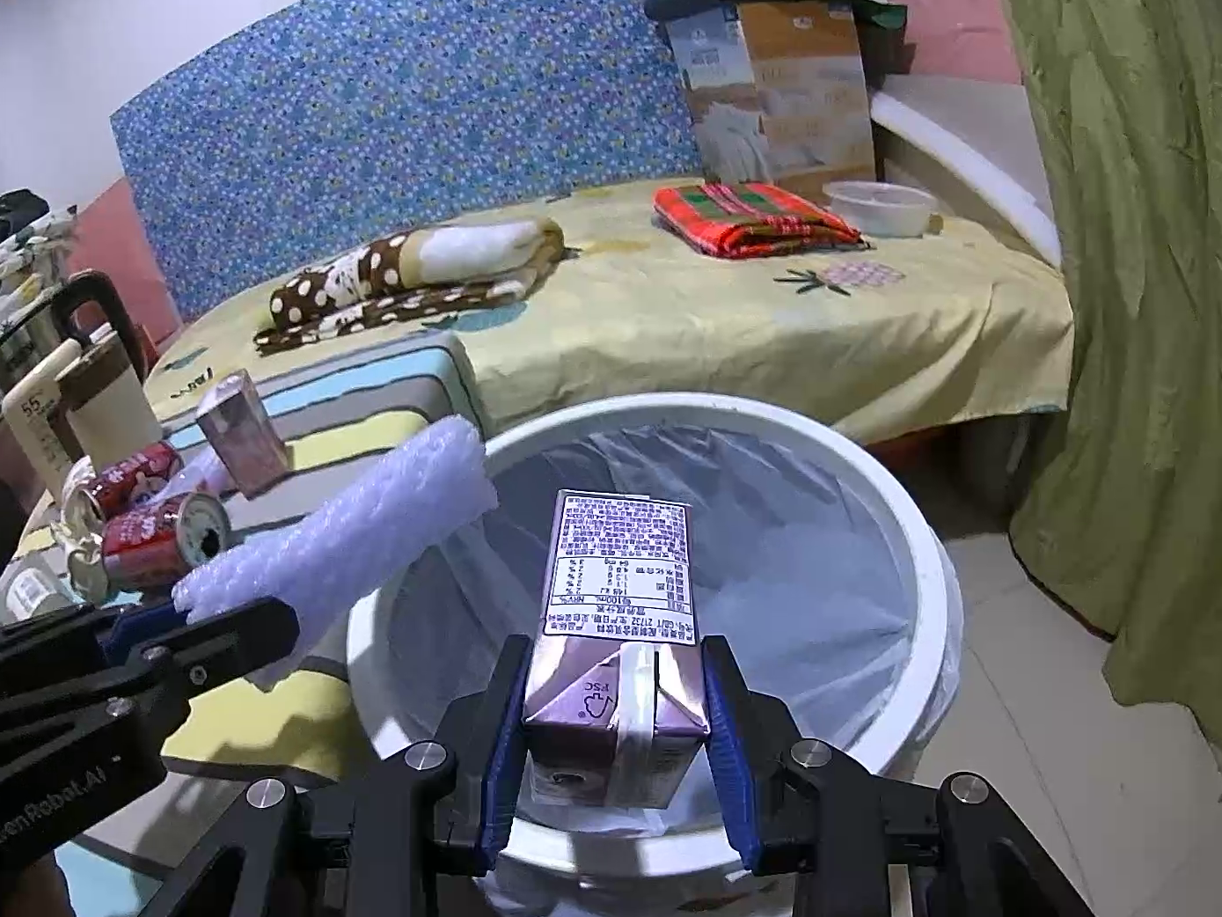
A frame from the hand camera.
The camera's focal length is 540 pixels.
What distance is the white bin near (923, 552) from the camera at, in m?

0.185

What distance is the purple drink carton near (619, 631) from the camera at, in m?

0.109

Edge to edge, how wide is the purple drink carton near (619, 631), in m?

0.033

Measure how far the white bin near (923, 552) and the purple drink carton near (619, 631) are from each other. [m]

0.142

